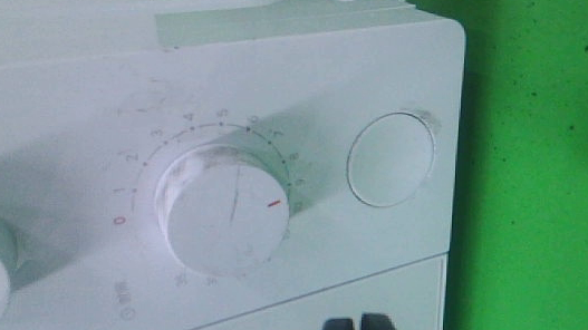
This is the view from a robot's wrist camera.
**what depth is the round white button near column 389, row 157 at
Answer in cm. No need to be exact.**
19

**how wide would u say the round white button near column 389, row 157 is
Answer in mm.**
34

